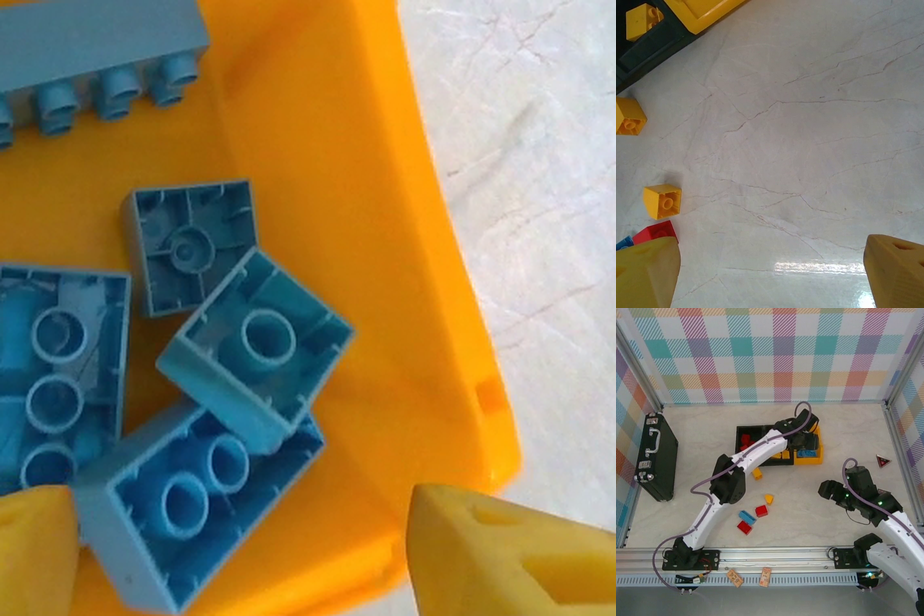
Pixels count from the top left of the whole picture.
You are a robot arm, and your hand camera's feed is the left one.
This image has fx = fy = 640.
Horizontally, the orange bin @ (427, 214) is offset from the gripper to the right.
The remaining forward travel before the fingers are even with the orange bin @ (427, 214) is 1.9 inches.
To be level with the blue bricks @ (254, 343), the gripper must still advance 2.3 inches.
